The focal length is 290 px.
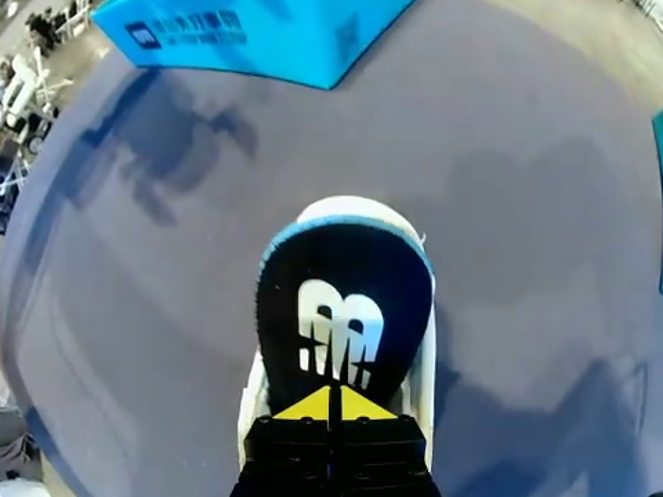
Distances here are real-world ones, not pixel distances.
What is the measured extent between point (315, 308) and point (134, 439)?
0.267 meters

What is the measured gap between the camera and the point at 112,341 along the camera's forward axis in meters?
0.217

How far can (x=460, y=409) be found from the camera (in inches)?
6.68

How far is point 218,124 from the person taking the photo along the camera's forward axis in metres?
0.253

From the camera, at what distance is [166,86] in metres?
0.288

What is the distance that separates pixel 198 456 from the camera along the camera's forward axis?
0.182m

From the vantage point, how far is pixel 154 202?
243 mm

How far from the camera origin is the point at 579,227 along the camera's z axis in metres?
0.187

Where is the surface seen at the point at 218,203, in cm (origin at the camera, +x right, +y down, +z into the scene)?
(-9.4, -3.9, 23.1)

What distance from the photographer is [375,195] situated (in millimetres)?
215

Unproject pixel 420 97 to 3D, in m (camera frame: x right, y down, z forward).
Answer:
(0.080, -0.141, 0.232)

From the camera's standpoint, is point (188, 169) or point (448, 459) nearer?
point (448, 459)

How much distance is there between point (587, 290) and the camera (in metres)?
0.174

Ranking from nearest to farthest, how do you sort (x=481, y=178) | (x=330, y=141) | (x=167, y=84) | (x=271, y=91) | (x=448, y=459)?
(x=448, y=459) → (x=481, y=178) → (x=330, y=141) → (x=271, y=91) → (x=167, y=84)

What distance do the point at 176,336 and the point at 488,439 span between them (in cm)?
26.3

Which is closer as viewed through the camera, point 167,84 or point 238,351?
point 238,351

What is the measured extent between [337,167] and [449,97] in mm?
131

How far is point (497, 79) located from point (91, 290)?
484mm

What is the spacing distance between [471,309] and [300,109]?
8.63 inches

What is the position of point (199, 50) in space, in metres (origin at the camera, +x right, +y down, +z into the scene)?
(-0.145, -0.226, 0.245)

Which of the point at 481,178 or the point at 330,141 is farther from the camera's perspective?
the point at 330,141

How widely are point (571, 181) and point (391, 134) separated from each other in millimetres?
175

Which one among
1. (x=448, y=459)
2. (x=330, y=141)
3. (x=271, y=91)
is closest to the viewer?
(x=448, y=459)
